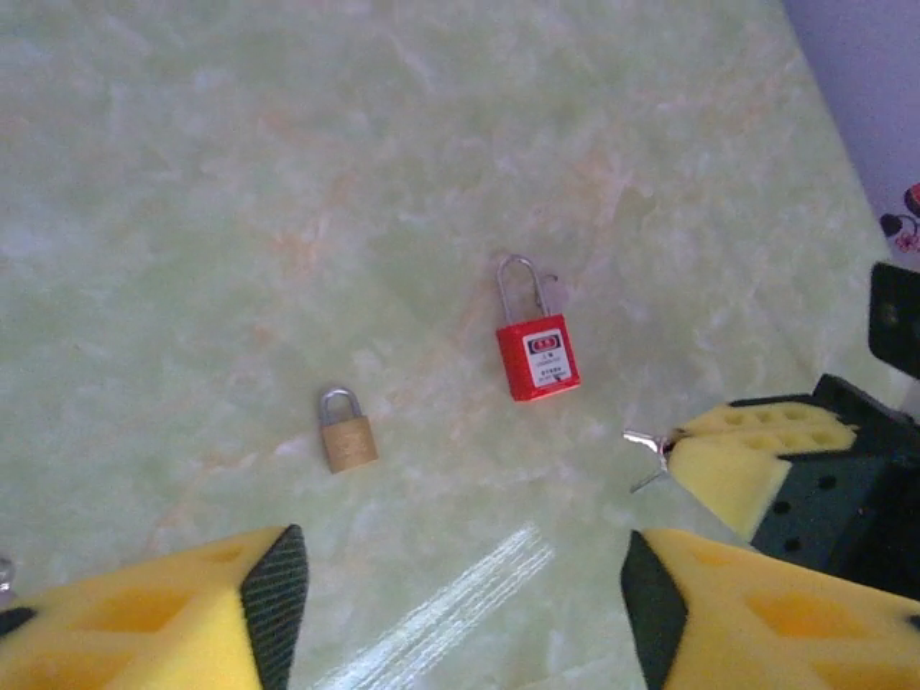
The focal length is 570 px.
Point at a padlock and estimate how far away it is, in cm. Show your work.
Location: (538, 358)
Edge pixels: (510, 256), (547, 394)
Apparent size = sqrt((547 - 510)**2 + (394 - 256)**2) = 143 px
Actual size ~ 9.0 cm
Distance from the camera = focal length * actual size / apparent size = 570 * 9.0 / 143 = 35.9 cm
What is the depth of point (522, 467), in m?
0.339
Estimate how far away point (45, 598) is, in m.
0.067
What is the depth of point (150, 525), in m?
0.254
